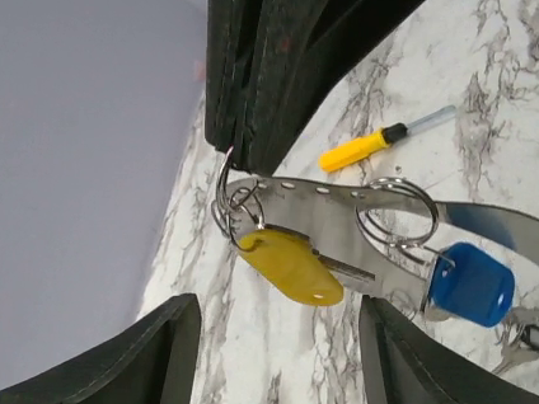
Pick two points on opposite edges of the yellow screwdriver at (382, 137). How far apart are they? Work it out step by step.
Actual size ≈ 13.6 cm
Edge pixels: (321, 165), (453, 106)
Apparent size = √((453 - 321)² + (165 - 106)²) = 145 px
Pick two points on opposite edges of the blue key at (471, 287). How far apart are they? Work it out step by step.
Actual size ≈ 2.2 cm
Edge pixels: (458, 315), (489, 254)
Apparent size = √((489 - 458)² + (315 - 254)²) = 68 px
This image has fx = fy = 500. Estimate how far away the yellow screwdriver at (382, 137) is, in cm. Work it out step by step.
Depth = focal length × actual size / apparent size = 500 × 13.6 / 145 = 46.9 cm
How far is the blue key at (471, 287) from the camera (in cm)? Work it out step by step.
Depth = focal length × actual size / apparent size = 500 × 2.2 / 68 = 16.2 cm
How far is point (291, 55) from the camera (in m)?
0.096
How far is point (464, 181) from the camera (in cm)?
38.0
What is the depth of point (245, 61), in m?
0.102
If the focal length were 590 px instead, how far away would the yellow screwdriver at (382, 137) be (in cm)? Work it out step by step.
Depth = focal length × actual size / apparent size = 590 × 13.6 / 145 = 55.3 cm
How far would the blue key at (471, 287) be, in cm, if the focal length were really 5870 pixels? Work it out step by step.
Depth = focal length × actual size / apparent size = 5870 × 2.2 / 68 = 189.9 cm
